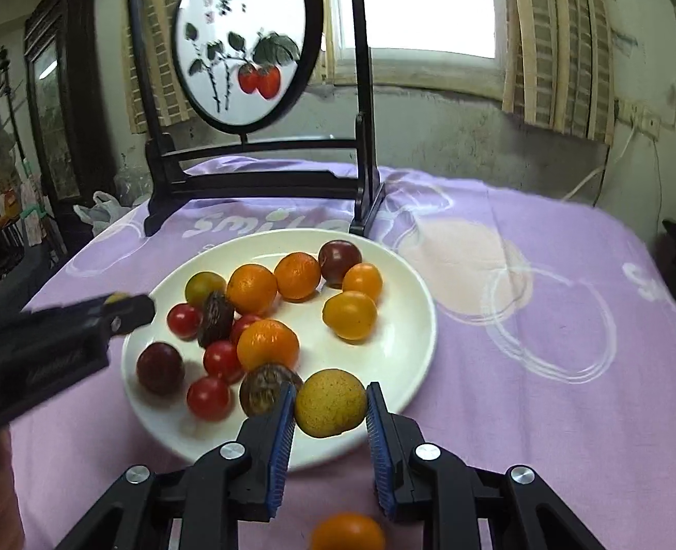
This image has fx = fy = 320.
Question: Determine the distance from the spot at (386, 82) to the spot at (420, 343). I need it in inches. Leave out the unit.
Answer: 35.4

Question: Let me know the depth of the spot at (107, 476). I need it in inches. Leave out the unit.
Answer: 6.1

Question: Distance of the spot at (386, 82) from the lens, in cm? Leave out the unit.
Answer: 84.2

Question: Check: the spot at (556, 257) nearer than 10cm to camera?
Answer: no

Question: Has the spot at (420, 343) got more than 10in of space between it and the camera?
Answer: no

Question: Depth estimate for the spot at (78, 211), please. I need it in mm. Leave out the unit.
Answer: 938

